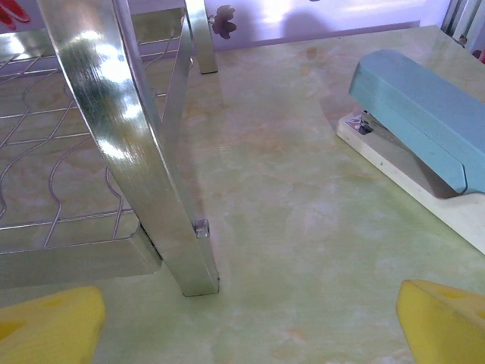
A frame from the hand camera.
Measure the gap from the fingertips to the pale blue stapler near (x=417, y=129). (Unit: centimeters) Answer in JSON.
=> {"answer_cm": 14.6}
